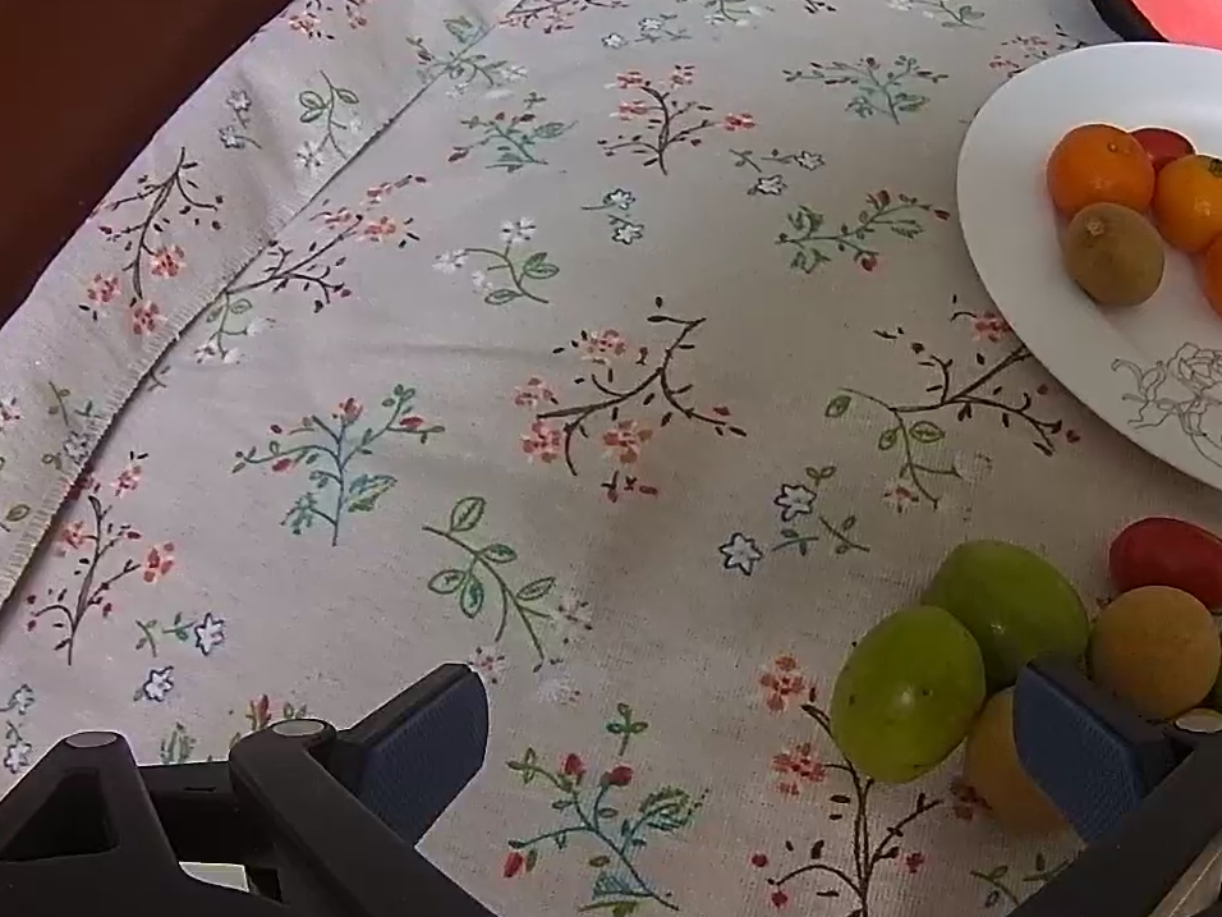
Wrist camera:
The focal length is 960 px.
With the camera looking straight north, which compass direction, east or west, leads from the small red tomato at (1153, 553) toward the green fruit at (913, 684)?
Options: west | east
west
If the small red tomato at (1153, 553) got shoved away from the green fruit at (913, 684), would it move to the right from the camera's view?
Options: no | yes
yes
